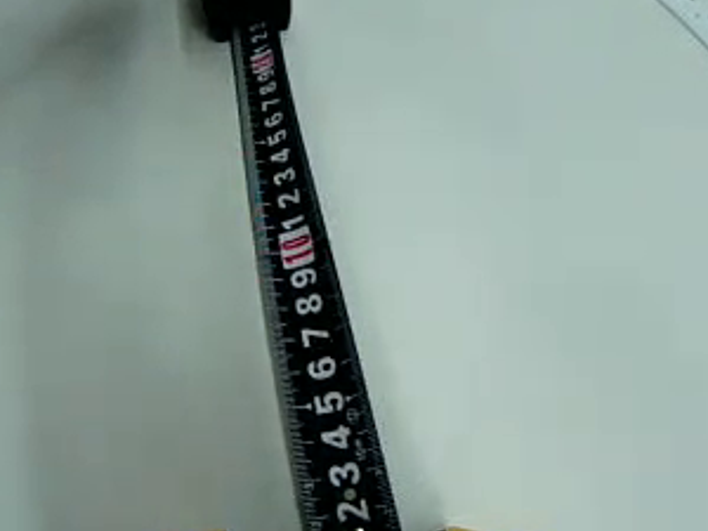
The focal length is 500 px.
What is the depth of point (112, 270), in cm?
16.7
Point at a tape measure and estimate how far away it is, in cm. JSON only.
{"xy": [343, 489], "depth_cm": 12.0}
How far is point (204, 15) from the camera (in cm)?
23.1
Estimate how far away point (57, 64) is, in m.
0.227
